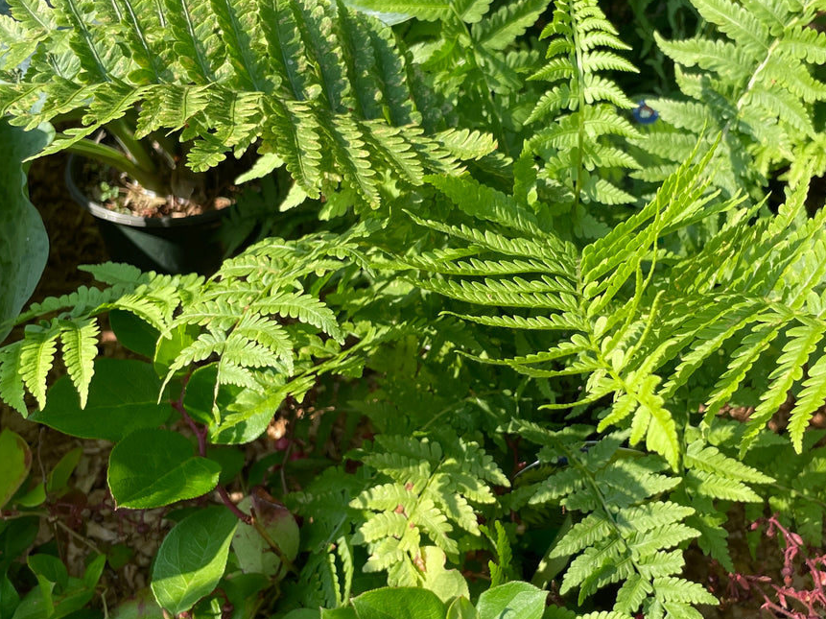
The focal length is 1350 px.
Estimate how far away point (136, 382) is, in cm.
87.3
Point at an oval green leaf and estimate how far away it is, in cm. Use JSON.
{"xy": [192, 558], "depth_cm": 83.8}
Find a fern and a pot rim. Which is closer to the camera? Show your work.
Fern: pixel (764, 314), depth ≈ 75.9 cm
Pot rim: pixel (129, 217), depth ≈ 109.1 cm
Depths: 75.9 < 109.1
Answer: fern
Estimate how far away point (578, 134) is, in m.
0.894
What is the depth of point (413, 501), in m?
0.826
